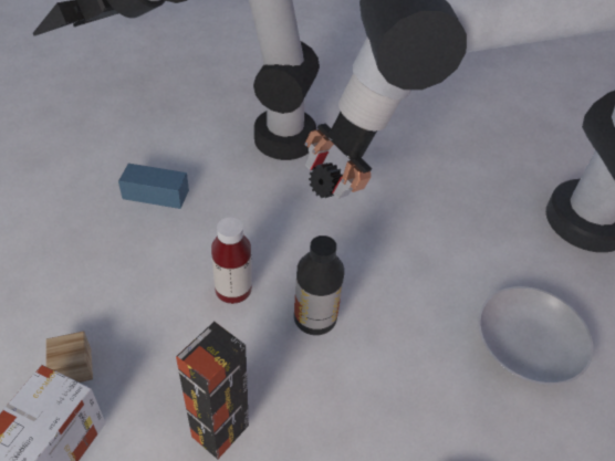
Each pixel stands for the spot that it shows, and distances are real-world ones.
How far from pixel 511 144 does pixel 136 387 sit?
70.6 cm

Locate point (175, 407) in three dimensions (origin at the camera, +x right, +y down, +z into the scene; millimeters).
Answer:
(-148, 198, 708)

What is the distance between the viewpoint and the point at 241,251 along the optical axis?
0.740 meters

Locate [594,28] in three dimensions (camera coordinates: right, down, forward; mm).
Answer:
(298, -210, 642)

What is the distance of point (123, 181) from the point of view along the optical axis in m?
0.884

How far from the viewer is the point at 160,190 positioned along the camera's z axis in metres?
0.883

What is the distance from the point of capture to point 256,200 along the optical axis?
0.925m

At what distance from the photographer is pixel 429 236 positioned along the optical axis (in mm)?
898

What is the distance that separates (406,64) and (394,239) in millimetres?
311

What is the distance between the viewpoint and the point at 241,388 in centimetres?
61.8

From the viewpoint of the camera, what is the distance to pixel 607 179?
2.718ft

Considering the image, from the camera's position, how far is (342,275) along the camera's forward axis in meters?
0.716

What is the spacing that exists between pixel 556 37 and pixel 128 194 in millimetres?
596

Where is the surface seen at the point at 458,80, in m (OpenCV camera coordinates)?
(0.282, -0.281, 1.158)

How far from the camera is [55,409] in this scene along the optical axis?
61.3cm

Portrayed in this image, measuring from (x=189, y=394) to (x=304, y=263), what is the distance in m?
0.195

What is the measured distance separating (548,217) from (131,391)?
0.628 meters
